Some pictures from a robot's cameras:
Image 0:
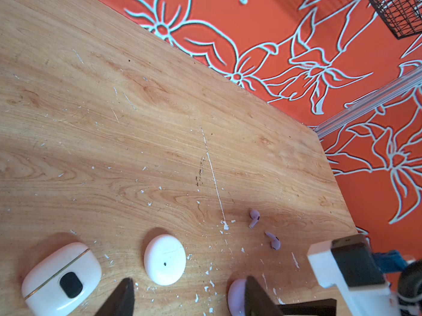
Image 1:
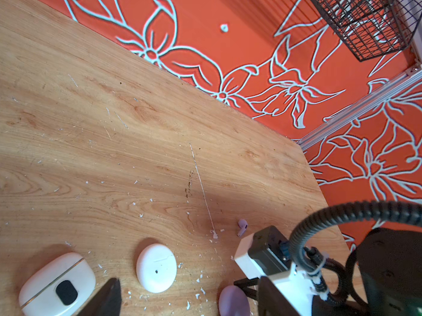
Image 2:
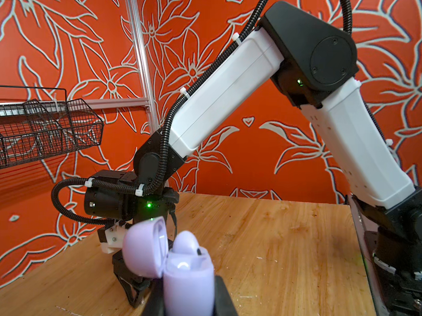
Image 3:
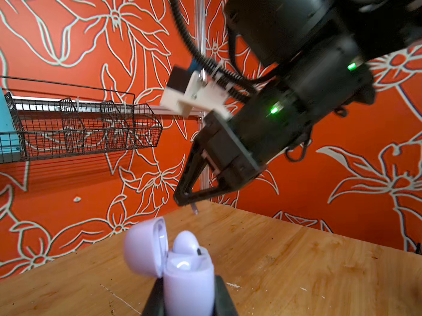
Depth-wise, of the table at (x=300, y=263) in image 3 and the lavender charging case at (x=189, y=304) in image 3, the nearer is the lavender charging case.
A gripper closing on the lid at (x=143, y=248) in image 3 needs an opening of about 2 cm.
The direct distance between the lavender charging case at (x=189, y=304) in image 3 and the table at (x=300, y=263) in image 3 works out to 52 cm.
